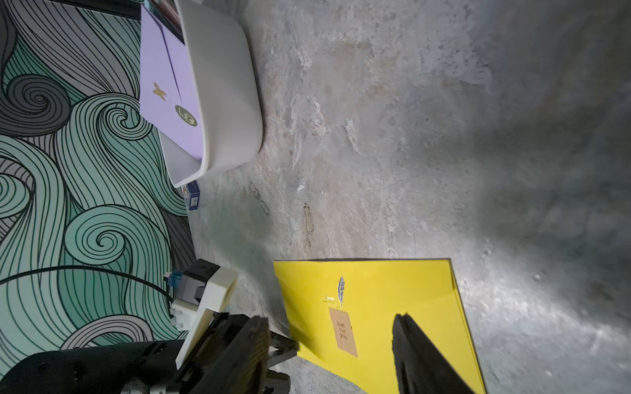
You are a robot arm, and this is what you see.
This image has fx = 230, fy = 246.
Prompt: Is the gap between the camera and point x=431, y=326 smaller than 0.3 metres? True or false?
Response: True.

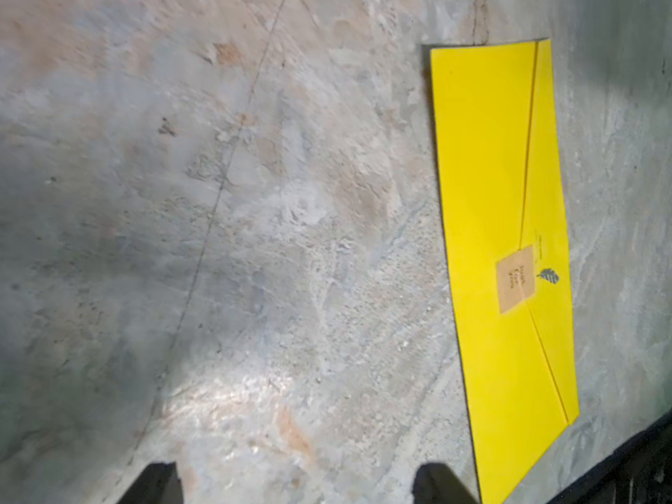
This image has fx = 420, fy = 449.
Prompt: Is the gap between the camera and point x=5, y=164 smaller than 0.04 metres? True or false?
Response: False.

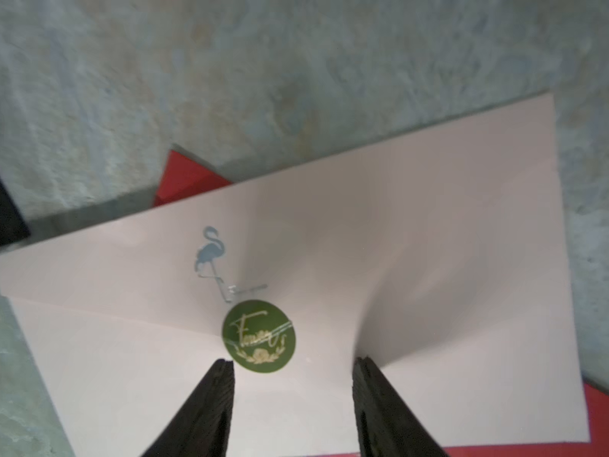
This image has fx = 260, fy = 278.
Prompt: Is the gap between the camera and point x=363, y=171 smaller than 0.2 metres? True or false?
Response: True.

